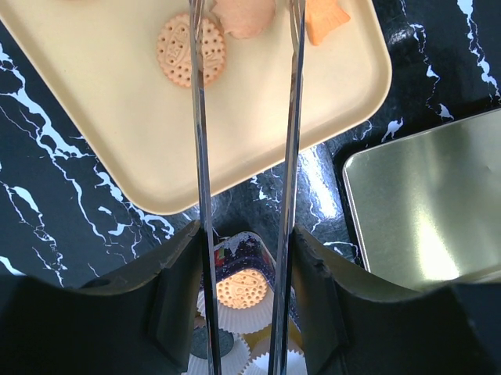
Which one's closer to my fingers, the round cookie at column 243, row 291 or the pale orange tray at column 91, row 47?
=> The round cookie
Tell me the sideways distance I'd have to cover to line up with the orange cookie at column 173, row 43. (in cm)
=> 5.2 cm left
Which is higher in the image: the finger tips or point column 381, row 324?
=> The finger tips
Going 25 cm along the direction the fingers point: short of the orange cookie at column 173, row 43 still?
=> No
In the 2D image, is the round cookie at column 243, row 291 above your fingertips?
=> No
